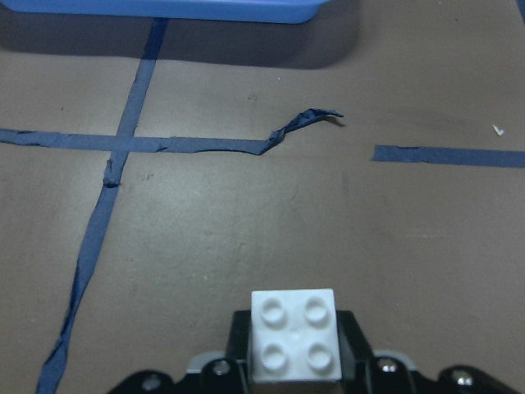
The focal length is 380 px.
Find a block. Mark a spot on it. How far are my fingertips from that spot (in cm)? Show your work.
Where the fingertips would meet: pixel (292, 334), depth ~ 16.0 cm
Block: pixel (294, 322), depth ~ 14.4 cm
Forward = object depth - fingertip depth = 14.4 - 16.0 = -1.6 cm
Right of the fingertips ~ -0.1 cm
Down from the fingertips ~ -1.1 cm
Distance = sqrt(forward**2 + right**2 + down**2) = sqrt((-1.6)**2 + (-0.1)**2 + (-1.1)**2) = 1.9 cm
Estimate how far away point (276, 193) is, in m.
0.192
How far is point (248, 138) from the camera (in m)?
0.209
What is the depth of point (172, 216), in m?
0.189
